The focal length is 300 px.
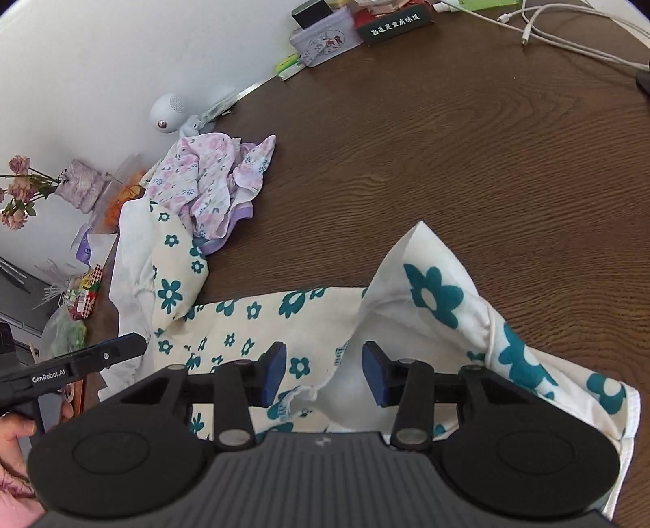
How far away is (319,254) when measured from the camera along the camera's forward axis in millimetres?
226

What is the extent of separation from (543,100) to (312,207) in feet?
0.72

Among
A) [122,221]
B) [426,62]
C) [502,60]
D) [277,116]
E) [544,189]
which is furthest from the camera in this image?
[277,116]

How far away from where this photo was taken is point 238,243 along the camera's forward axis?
0.30m

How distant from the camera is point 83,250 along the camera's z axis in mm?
713

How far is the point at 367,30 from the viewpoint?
1.038 feet

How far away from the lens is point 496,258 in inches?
5.92

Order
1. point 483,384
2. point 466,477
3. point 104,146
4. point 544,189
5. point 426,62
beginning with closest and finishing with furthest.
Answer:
point 466,477, point 483,384, point 544,189, point 426,62, point 104,146

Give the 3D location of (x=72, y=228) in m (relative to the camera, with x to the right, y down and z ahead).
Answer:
(-1.253, -0.235, 1.106)

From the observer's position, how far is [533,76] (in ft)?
0.57

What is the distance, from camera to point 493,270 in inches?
5.88

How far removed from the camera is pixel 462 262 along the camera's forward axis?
162 mm

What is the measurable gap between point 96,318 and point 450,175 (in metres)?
0.73

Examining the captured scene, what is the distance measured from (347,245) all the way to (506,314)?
11.9 cm

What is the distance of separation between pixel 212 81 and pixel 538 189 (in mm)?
611

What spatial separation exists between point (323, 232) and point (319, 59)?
1.119ft

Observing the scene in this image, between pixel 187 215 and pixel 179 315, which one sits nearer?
pixel 179 315

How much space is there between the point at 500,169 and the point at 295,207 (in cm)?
17.3

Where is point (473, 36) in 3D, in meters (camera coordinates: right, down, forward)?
(0.170, -0.272, 0.233)

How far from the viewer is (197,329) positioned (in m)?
0.27

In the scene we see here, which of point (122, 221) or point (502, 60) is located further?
point (122, 221)

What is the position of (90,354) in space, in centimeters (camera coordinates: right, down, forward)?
(-18.7, 6.4, 18.3)

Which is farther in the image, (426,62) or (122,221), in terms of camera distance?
(122,221)
